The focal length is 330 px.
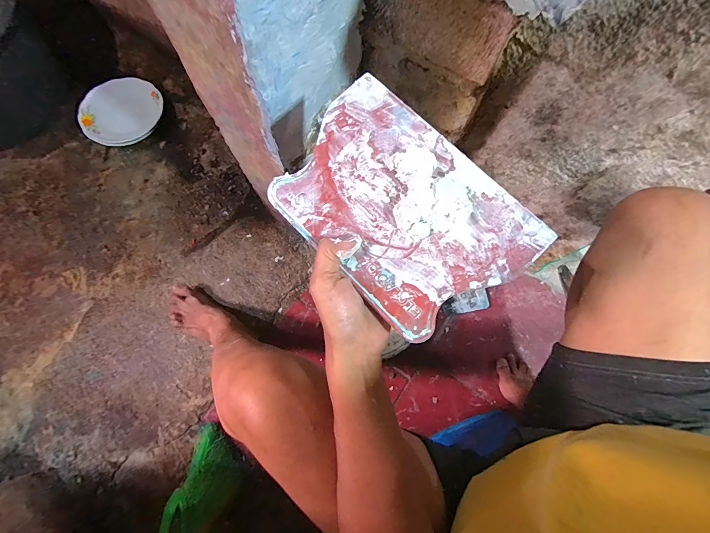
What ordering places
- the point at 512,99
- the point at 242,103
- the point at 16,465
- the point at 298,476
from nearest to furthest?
the point at 298,476, the point at 242,103, the point at 512,99, the point at 16,465

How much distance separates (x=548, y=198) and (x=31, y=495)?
98.6 centimetres

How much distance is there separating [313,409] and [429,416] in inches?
17.97

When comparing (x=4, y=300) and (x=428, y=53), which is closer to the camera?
(x=428, y=53)

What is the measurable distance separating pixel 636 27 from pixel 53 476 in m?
1.052

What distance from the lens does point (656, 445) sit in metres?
0.254

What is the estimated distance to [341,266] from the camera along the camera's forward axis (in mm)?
266

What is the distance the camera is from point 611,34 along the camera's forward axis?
0.324 meters

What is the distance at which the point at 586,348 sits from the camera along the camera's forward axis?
41.6 cm

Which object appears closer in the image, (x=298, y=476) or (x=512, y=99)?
(x=298, y=476)

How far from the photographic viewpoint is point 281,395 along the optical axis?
27.7 centimetres

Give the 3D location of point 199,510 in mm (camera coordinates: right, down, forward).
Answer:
(-244, 384, 524)

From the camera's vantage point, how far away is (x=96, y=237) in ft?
2.646

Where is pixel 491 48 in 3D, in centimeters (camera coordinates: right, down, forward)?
(14.5, -23.2, 35.3)

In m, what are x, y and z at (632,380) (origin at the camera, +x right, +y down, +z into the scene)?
(0.320, 0.132, 0.384)

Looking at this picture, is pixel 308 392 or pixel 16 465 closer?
pixel 308 392

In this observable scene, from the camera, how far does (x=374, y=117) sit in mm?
288

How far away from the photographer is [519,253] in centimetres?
26.1

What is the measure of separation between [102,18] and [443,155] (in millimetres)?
1124

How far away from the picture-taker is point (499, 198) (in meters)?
0.270

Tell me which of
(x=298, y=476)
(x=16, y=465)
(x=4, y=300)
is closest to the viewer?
(x=298, y=476)

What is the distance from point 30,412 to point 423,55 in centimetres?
94.4

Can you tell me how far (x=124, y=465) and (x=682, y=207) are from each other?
0.904m
